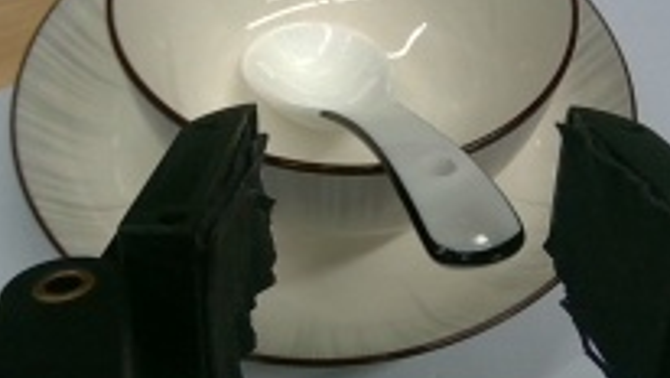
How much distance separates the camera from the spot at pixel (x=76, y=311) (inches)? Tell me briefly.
Around 2.7 inches.
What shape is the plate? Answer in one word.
Round
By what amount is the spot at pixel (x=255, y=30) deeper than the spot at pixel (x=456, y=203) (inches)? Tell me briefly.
Close to 3.8 inches.
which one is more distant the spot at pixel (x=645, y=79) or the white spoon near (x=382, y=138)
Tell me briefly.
Probably the spot at pixel (x=645, y=79).
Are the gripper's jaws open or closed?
The gripper's jaws are open.
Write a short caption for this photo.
Gripper reaching for tableware
